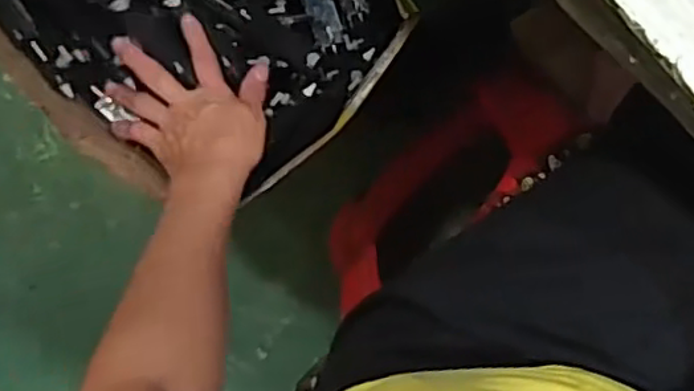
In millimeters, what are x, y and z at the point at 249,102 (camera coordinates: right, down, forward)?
(-70, -73, 595)

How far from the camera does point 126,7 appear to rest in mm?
592

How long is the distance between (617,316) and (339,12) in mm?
326

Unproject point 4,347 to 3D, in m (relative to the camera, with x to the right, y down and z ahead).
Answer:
(-0.397, 0.172, 1.031)

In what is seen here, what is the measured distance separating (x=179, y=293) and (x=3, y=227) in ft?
2.194

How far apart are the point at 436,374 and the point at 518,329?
50mm

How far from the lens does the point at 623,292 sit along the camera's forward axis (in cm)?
39.8

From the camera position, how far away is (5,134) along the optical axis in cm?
100.2

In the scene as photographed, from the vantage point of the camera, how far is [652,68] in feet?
0.974

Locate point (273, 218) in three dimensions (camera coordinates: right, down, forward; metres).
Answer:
(-0.086, 0.024, 1.015)

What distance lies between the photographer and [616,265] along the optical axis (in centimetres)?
39.8

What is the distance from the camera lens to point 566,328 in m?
0.406

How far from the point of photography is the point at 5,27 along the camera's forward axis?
60.8 cm

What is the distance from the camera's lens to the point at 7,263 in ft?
3.352

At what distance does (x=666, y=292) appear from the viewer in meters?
0.396

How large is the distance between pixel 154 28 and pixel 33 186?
19.12 inches
